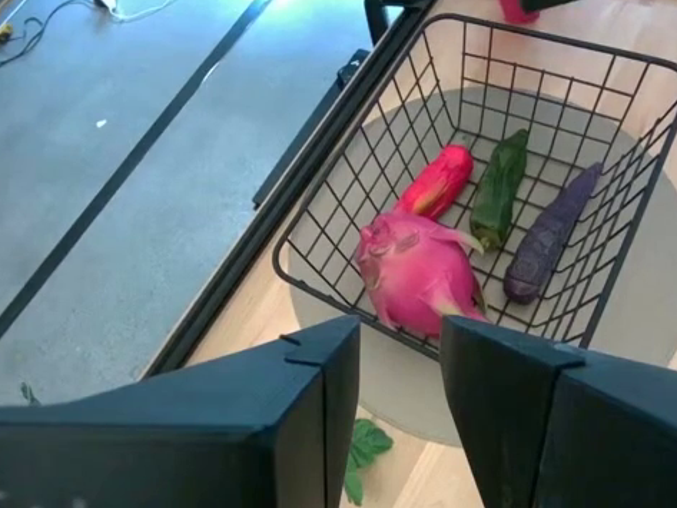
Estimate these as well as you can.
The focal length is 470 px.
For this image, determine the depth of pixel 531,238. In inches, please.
15.7 inches
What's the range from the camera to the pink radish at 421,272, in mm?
351 millimetres
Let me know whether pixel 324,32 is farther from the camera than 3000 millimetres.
no
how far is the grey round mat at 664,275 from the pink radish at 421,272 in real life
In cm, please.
22.7 centimetres
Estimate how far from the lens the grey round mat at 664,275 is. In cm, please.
39.0 centimetres
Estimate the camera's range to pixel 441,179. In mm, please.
446 millimetres
